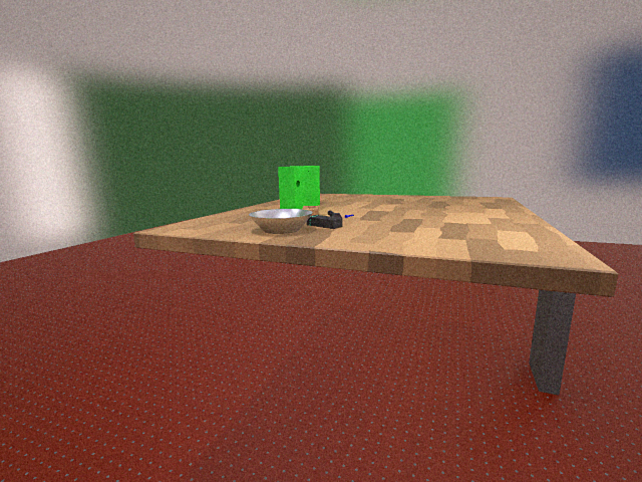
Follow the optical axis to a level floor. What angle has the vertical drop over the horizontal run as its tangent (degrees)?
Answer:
13
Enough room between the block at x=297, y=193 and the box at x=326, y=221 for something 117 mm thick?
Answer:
yes
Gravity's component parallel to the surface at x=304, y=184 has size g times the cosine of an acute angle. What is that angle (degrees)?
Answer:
0
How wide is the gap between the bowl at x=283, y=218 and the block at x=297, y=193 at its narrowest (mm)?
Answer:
191
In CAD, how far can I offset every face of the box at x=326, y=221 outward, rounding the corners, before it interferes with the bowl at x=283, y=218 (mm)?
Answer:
13
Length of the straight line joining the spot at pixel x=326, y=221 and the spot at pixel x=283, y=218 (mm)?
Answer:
100
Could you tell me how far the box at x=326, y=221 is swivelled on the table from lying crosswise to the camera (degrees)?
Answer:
41
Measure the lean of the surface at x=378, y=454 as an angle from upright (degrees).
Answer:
90
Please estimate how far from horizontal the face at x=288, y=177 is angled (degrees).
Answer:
90
